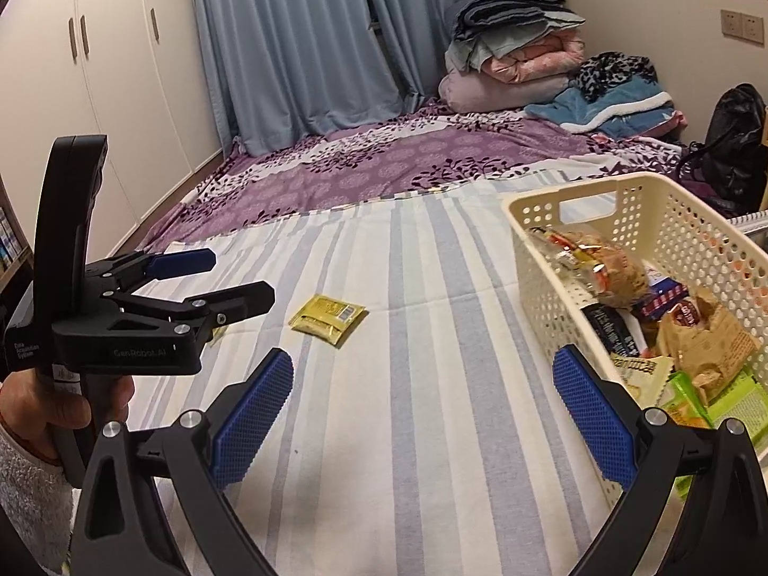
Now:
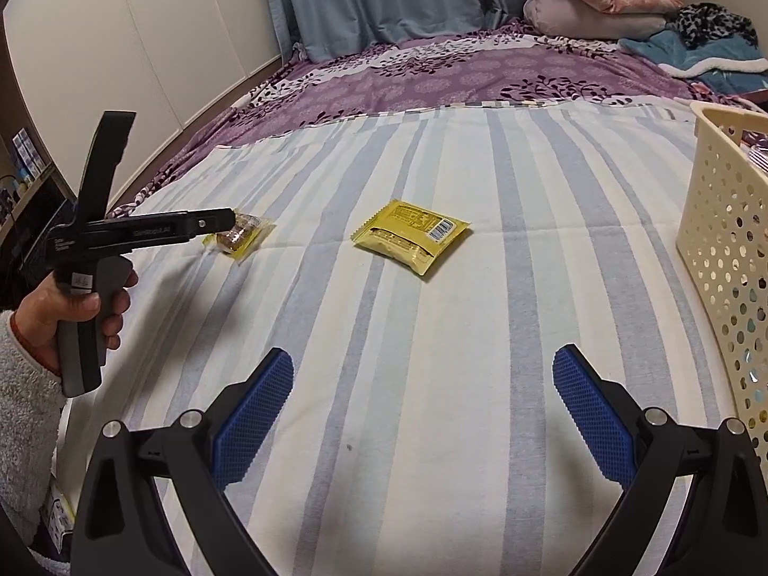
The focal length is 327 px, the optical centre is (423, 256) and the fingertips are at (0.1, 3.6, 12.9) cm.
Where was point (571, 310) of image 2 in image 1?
[431, 355]
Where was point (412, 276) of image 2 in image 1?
[329, 345]
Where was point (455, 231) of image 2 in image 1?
[356, 313]
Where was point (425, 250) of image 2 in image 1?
[336, 328]
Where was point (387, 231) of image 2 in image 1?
[311, 317]
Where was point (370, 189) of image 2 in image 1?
[301, 286]
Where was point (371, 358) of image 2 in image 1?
[306, 398]
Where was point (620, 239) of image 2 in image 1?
[473, 302]
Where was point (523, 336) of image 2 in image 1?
[399, 375]
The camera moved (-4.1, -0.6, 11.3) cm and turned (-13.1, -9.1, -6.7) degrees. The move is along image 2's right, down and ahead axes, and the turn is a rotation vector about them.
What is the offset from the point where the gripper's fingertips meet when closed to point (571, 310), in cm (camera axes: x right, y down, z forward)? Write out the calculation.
In image 1: (431, 355)
Lens distortion: too large to triangulate
Depth ≈ 17.8 cm
Right of the camera ≈ 8.8 cm
Down from the camera ≈ 3.2 cm
Offset = (right, down, depth) - fingertips = (8.8, 3.2, 17.8) - (0.1, 3.6, 12.9) = (8.7, -0.4, 4.9) cm
Is that point where the fingertips would close? no
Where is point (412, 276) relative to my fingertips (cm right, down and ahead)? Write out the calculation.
In image 1: (329, 345)
Lens distortion: too large to triangulate
Depth ≈ 22.3 cm
Right of the camera = (x - centre x) * depth / focal length = (412 - 423) * 22.3 / 327 = -0.8 cm
Down from the camera = (y - centre y) * depth / focal length = (276 - 256) * 22.3 / 327 = 1.4 cm
Offset = (right, down, depth) - fingertips = (-0.8, 1.4, 22.3) - (0.1, 3.6, 12.9) = (-0.9, -2.2, 9.4) cm
Is that point where the fingertips would close? no
